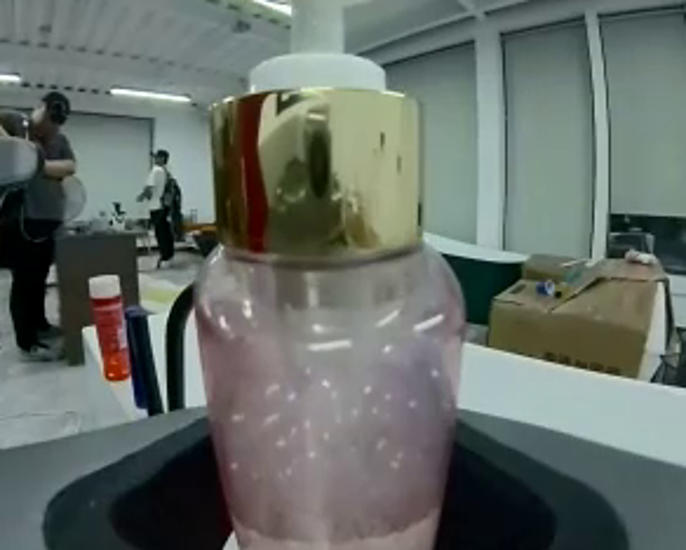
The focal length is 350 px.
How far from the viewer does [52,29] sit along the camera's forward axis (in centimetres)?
273.5

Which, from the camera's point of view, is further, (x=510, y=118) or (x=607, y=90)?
(x=510, y=118)

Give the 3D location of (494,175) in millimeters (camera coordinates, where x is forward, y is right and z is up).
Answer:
(3055, 1412, 901)

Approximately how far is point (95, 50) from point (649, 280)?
583.1cm

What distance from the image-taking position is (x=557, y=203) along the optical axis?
279.5 centimetres

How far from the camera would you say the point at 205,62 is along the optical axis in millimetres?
4216

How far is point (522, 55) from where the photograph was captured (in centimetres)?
273.1

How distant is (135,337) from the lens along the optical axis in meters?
0.503

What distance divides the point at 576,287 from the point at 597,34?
2303mm

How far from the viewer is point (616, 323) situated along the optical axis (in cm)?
132.4

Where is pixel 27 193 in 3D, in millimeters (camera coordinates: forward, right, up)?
(1658, -1905, 439)

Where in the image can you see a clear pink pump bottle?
(325, 407)

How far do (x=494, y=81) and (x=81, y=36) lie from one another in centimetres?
468.7

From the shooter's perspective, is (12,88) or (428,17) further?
(12,88)

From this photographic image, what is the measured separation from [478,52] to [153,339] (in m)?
3.586

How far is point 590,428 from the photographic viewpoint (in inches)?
21.54

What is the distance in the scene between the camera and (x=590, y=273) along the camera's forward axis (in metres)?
1.624

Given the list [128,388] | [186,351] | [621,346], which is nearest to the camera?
[128,388]
